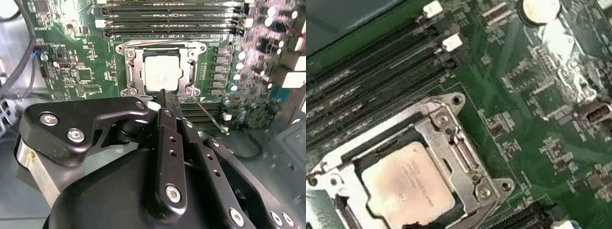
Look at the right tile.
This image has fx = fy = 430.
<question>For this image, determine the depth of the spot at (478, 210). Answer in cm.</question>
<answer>24.8 centimetres.</answer>
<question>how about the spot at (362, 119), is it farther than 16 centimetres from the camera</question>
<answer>Yes.</answer>
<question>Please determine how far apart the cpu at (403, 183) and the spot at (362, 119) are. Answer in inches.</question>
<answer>1.7 inches.</answer>
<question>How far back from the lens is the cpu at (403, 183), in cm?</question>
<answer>23.8 centimetres.</answer>
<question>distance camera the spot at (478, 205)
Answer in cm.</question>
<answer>24.5 centimetres.</answer>
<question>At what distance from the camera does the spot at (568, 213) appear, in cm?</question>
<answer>25.8 centimetres.</answer>
